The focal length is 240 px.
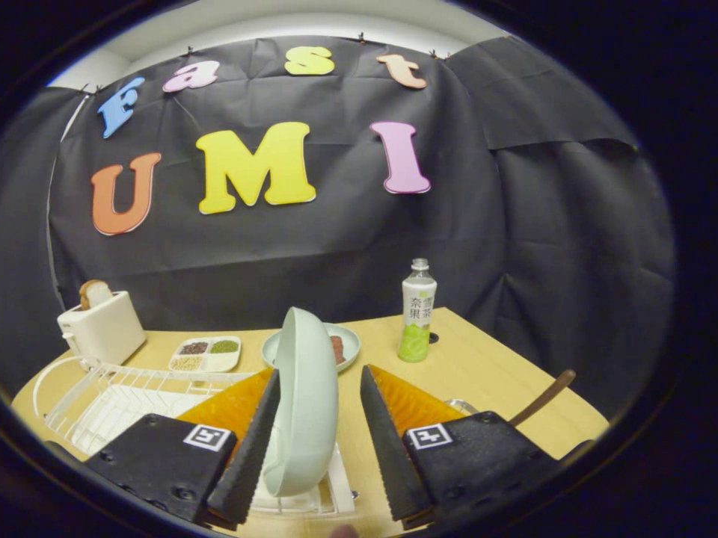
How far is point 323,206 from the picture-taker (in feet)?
2.136

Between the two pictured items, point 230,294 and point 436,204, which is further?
point 436,204

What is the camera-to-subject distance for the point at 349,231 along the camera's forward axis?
0.679 meters

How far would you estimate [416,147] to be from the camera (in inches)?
27.26

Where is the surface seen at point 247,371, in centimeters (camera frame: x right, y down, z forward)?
(-20.2, 22.4, 37.9)

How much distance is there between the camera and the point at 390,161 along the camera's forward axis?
67.8 cm

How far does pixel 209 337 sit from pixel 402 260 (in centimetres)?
61.1

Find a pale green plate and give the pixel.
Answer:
(304, 403)

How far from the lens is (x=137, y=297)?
515mm

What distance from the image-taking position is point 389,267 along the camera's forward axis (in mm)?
726

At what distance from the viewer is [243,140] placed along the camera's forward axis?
0.553 metres

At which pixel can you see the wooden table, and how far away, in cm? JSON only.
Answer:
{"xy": [493, 366], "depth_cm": 37.9}

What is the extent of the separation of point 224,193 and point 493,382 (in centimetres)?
81.2

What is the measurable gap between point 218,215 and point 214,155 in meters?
0.219

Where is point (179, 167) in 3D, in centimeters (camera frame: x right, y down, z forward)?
(-51.4, -35.8, 50.1)

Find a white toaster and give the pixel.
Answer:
(101, 332)

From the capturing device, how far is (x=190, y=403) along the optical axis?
24.9 cm

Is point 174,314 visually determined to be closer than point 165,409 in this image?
No

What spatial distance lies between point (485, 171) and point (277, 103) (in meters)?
0.779

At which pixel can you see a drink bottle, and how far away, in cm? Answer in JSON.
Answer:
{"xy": [418, 312], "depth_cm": 40.6}

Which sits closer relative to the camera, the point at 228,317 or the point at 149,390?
the point at 149,390

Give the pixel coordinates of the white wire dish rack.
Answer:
(112, 396)
